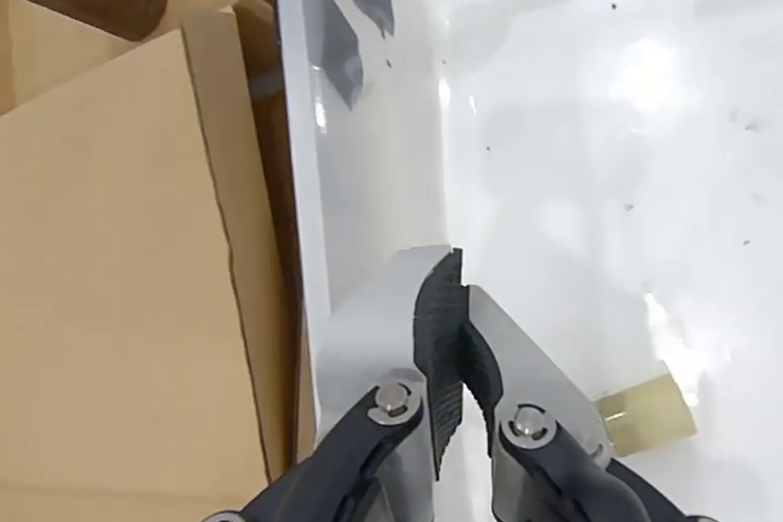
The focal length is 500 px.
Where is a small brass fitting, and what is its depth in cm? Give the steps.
Position in the image: (648, 414)
Edges: (635, 386), (658, 446)
Size in pixels = √((658 - 635)² + (446 - 386)²) = 64 px
Actual size ≈ 2.6 cm
Distance = focal length × actual size / size in pixels = 500 × 2.6 / 64 = 20.3 cm
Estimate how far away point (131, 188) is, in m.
0.226
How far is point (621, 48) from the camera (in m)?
0.206
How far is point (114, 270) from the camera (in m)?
0.236
